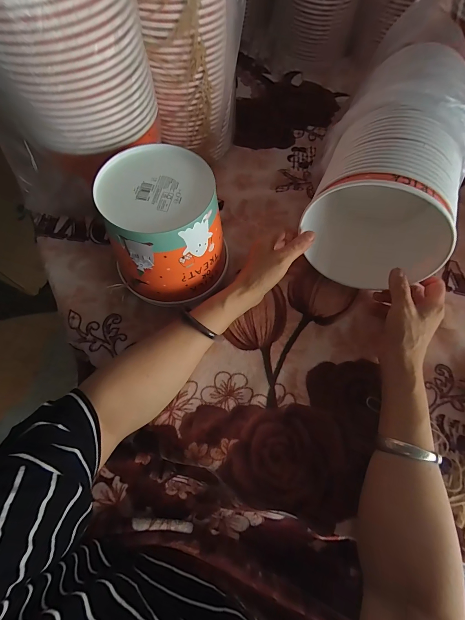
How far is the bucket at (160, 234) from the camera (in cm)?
36.8
